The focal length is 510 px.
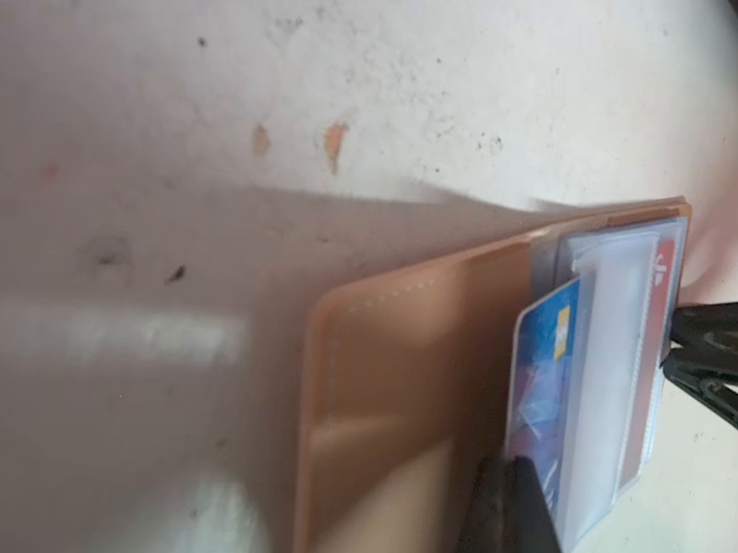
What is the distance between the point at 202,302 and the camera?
3.42 inches

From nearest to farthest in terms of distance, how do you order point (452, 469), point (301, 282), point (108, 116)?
point (108, 116) < point (301, 282) < point (452, 469)

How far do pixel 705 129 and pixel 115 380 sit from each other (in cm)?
18.5

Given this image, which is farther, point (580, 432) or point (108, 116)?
point (580, 432)

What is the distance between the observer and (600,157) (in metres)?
0.13

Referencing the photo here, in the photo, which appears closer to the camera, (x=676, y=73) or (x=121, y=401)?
(x=121, y=401)

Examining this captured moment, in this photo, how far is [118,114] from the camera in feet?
0.24

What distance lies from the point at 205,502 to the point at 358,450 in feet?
0.08

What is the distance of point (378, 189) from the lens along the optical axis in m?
0.09

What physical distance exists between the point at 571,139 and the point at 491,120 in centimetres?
3.0

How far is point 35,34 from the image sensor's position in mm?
66

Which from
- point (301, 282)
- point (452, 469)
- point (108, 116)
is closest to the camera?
point (108, 116)

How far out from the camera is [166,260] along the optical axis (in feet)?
0.27

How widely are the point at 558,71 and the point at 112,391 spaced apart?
0.327ft

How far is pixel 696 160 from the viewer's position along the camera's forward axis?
16.2cm

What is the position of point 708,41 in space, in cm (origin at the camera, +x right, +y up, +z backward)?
(11.5, 7.5, -14.3)

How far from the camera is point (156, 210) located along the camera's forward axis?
7.9 cm

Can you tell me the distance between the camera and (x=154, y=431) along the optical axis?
0.299ft

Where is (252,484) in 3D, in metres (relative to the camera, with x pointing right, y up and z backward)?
(-0.019, -0.034, -0.104)

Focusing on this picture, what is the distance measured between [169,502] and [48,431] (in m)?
0.02

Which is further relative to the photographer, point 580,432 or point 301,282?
point 580,432

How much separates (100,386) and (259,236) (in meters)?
0.03

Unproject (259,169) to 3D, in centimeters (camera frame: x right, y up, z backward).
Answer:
(-1.6, 1.6, -8.3)
